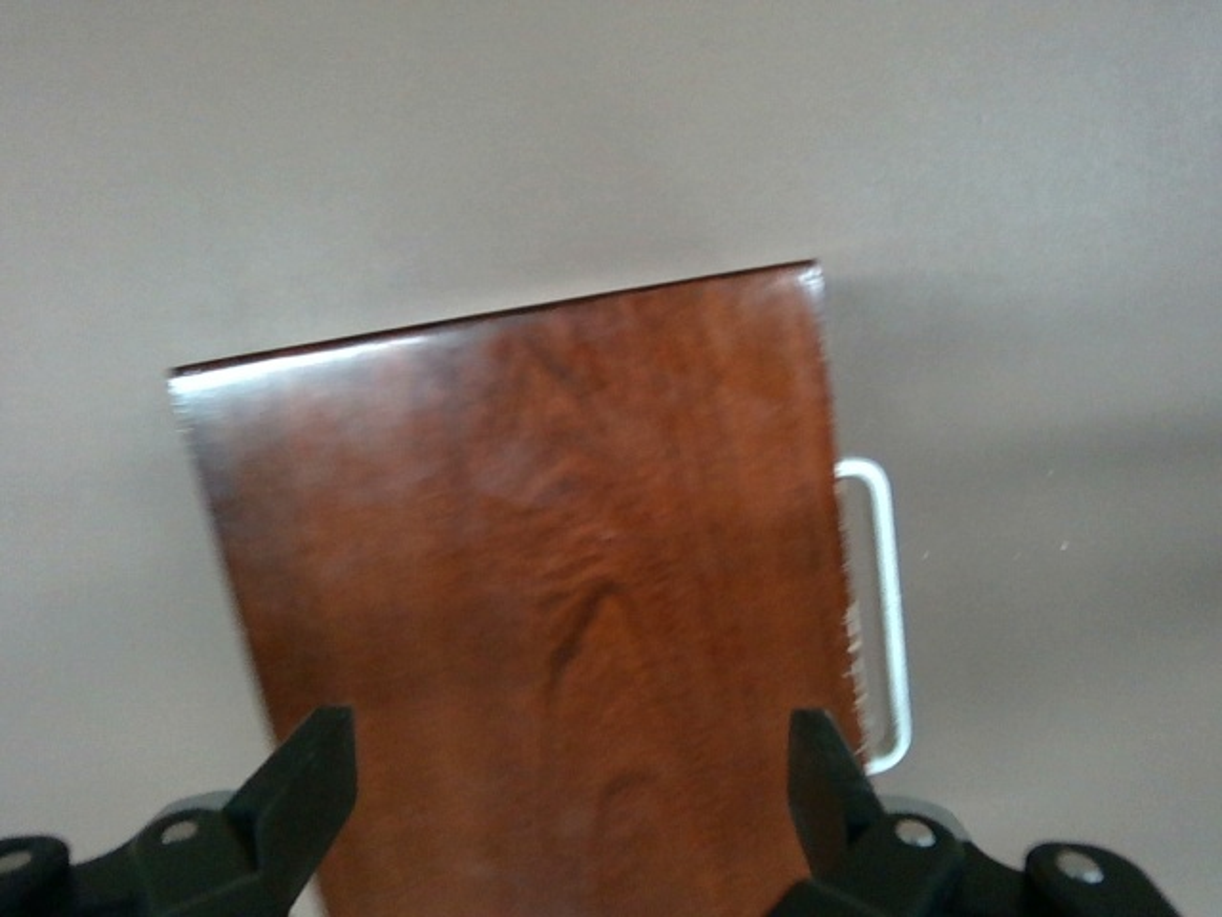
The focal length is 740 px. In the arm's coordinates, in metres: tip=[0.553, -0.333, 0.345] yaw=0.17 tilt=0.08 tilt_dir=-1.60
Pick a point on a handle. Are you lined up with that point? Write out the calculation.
Handle: at (867, 472)
Where the gripper would land: (597, 562)
Error right in the image ≈ 0.177 m
Error up in the image ≈ -0.003 m
Image right, in the arm's axes = (cos(yaw), sin(yaw)) = (cos(0.17), sin(0.17)) = (0.986, 0.169)
Image up, in the arm's axes = (-sin(yaw), cos(yaw)) = (-0.169, 0.986)
Move = error right × image right + error up × image up = 0.177 × (0.986, 0.169) + (-0.003) × (-0.169, 0.986) = (0.175, 0.027) m
Target = tip + move = (0.553, -0.333) + (0.175, 0.027) = (0.728, -0.306) m
Distance to move = √(0.175² + 0.027²) = 0.177 m
Lined up (within 0.02 m)? 0.177 ≥ 0.02, so no
